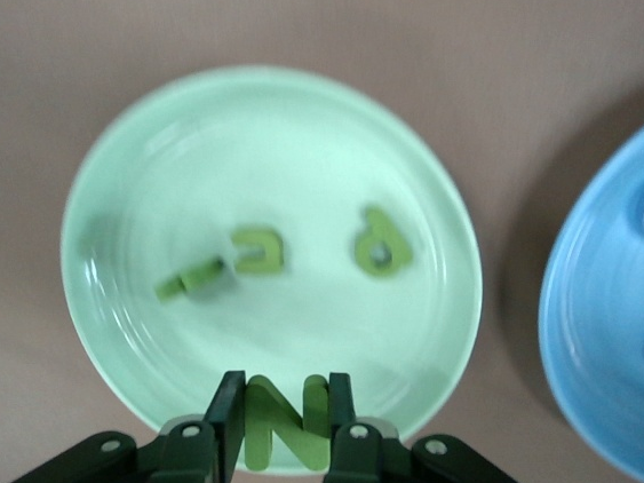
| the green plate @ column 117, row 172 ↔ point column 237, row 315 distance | 9.3 centimeters |
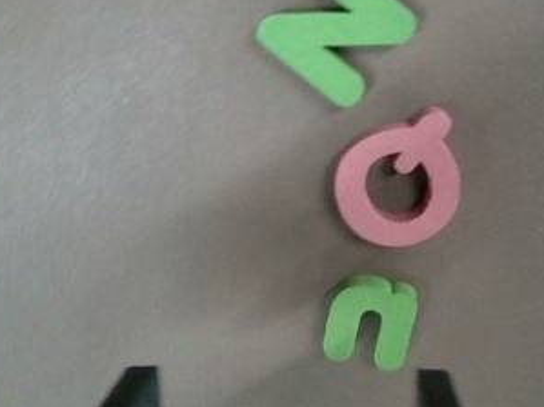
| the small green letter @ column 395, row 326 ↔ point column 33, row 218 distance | 10.6 centimeters |
